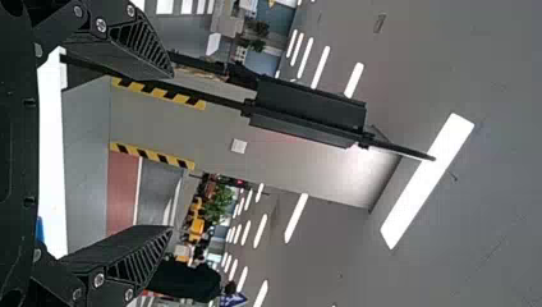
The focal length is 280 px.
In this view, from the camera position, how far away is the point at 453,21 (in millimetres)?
2458

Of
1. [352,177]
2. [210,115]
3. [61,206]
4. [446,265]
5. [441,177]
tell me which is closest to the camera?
[61,206]

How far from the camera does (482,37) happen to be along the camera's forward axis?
2.09m

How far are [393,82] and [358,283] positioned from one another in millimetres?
2257

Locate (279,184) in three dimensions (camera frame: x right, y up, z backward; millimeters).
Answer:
(79, -323, -2765)

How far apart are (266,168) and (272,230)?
3766mm

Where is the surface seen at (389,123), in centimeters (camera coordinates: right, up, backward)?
(130.5, 32.2, -305.5)

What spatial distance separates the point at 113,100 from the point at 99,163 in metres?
0.58

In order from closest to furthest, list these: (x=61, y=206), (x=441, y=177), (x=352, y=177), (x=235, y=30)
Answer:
(x=61, y=206)
(x=441, y=177)
(x=352, y=177)
(x=235, y=30)

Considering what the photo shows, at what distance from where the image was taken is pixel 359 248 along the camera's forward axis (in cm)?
295.2

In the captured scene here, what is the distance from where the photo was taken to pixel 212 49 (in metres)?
7.32

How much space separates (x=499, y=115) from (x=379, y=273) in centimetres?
163.7

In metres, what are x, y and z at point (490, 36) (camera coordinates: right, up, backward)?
(1.613, 0.856, -2.019)

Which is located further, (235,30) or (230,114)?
(235,30)

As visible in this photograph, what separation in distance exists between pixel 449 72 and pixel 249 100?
182.0 centimetres

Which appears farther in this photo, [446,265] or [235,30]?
[235,30]

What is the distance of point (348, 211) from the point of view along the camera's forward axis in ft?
11.14

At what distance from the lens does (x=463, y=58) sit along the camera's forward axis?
2.23 m

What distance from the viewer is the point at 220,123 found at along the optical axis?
2471 mm

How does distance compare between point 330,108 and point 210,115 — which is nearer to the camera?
point 330,108

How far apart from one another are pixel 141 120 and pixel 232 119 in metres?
0.80

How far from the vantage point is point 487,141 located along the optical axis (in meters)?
1.81

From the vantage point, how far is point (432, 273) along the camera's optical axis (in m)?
1.97
